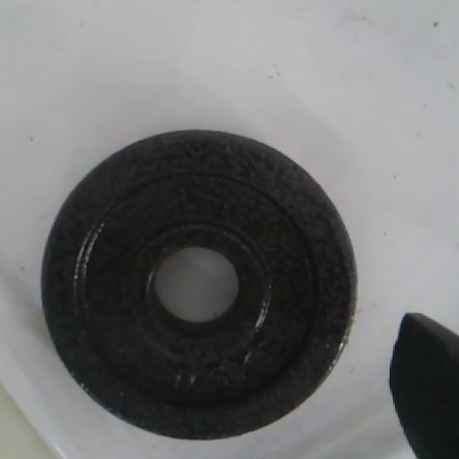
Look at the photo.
Input: If the hand keeps moving straight where it points, how far until the fingertips are level with the white tray near x=393, y=89? A rough figure will do.
Output: Along where the gripper points, the separation between its tips and the white tray near x=393, y=89 is 2in.
Input: Are the gripper and the white tray near x=393, y=89 aligned to within 1.5in?
Output: No
